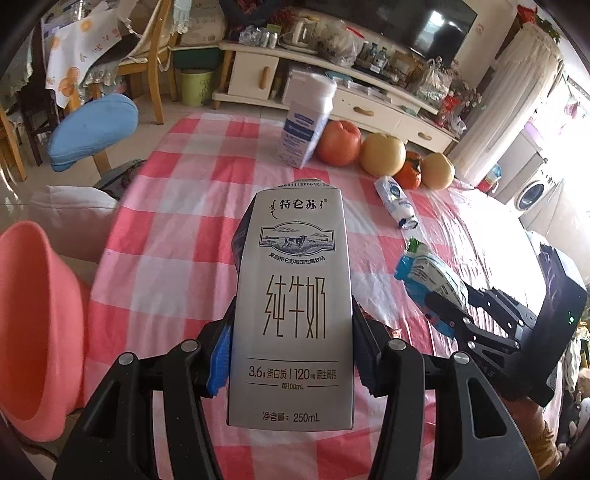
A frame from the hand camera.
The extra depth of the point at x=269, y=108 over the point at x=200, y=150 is 0.964 m.
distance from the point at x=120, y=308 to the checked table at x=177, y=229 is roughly 0.102 m
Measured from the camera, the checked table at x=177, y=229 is 0.216 m away.
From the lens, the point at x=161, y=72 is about 0.915 m away.
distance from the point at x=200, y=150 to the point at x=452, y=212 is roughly 0.487 m
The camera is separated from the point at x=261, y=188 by 0.279 m.
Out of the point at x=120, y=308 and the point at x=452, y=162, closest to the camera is the point at x=120, y=308.
